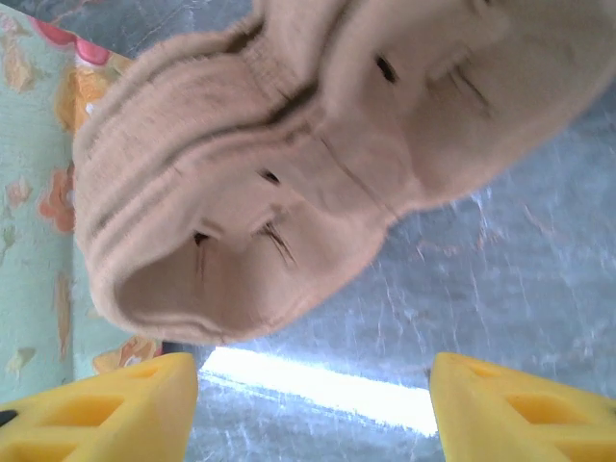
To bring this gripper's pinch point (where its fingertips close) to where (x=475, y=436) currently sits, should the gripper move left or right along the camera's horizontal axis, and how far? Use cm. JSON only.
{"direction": "right", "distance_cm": 3.0}

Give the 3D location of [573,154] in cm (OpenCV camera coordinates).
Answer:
(12.6, -3.5, 17.9)

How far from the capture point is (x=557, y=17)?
142 millimetres

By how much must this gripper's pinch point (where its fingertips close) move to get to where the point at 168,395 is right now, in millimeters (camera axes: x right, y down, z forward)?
(-30, -1, -16)

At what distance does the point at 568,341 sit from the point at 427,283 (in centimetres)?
7.3

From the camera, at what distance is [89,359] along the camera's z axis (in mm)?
203

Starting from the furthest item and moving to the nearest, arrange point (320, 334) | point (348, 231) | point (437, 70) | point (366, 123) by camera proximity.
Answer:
point (320, 334)
point (348, 231)
point (437, 70)
point (366, 123)

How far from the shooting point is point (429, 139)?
0.160 meters

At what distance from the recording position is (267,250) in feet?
0.623

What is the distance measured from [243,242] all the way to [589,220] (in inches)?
6.64

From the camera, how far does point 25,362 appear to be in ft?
0.571

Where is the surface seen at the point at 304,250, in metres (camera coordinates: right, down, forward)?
(-0.004, 0.011, 0.185)

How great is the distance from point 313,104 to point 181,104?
0.045 meters

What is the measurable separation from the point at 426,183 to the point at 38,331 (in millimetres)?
194

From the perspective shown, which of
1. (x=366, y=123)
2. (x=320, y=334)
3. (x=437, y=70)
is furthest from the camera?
(x=320, y=334)

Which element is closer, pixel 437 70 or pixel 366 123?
pixel 366 123

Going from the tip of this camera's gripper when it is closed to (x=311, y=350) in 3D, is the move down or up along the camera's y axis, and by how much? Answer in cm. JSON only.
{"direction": "down", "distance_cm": 4.0}

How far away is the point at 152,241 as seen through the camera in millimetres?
121

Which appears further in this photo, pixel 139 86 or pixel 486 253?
pixel 486 253

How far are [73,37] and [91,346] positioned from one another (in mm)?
158

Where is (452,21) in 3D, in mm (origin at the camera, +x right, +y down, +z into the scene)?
(50, -73, 133)

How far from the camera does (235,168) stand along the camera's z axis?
0.382ft

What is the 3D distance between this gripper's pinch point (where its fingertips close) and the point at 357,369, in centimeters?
14.0

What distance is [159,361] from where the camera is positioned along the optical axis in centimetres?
8.4

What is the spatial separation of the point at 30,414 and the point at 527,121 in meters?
0.182

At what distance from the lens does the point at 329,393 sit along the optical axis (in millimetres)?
229

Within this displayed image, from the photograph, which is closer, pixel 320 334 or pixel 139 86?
pixel 139 86
